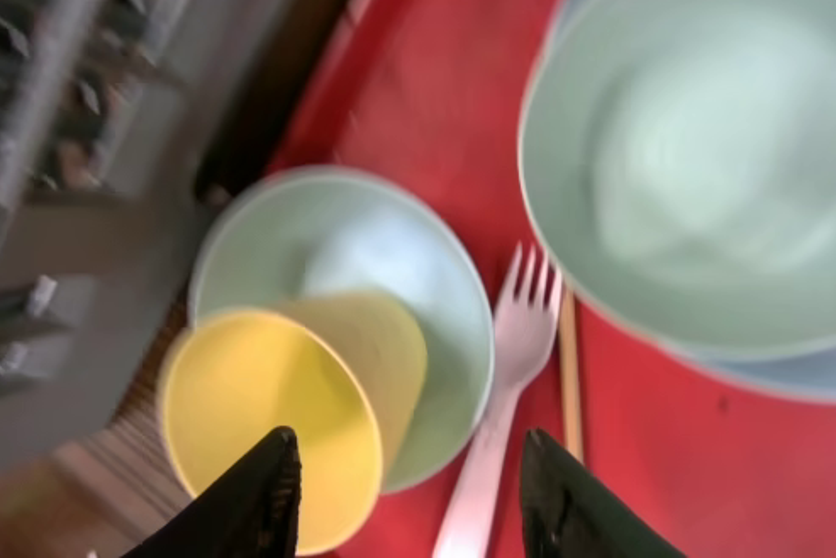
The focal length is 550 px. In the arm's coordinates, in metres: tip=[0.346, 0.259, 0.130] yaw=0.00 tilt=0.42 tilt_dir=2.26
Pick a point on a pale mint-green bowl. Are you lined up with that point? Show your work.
Pale mint-green bowl: at (380, 253)
Where the gripper would land: (498, 307)
Offset right in the picture ≈ -0.050 m
Offset up in the picture ≈ 0.019 m
Picture right, in the arm's axes = (cos(yaw), sin(yaw)) = (cos(0.00), sin(0.00)) = (1.000, 0.000)
Picture up, in the arm's axes = (-sin(yaw), cos(yaw)) = (0.000, 1.000)
Move = offset right × picture right + offset up × picture up = -0.050 × (1.000, 0.000) + 0.019 × (0.000, 1.000) = (-0.050, 0.019) m
New position = tip + move = (0.346, 0.259) + (-0.050, 0.019) = (0.296, 0.278) m
Length of the move = √((-0.050)² + 0.019²) = 0.053 m
Lined up (within 0.02 m)? 0.053 ≥ 0.02, so no
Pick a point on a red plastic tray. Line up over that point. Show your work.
Red plastic tray: at (423, 92)
Where the gripper would land: (498, 307)
Offset right in the picture ≈ -0.033 m
Offset up in the picture ≈ 0.085 m
Picture right, in the arm's axes = (cos(yaw), sin(yaw)) = (cos(0.00), sin(0.00)) = (1.000, 0.000)
Picture up, in the arm's axes = (-sin(yaw), cos(yaw)) = (0.000, 1.000)
Move = offset right × picture right + offset up × picture up = -0.033 × (1.000, 0.000) + 0.085 × (0.000, 1.000) = (-0.033, 0.085) m
New position = tip + move = (0.346, 0.259) + (-0.033, 0.085) = (0.313, 0.344) m
Length of the move = √((-0.033)² + 0.085²) = 0.091 m
Lined up to begin with (within 0.02 m)? 0.091 ≥ 0.02, so no
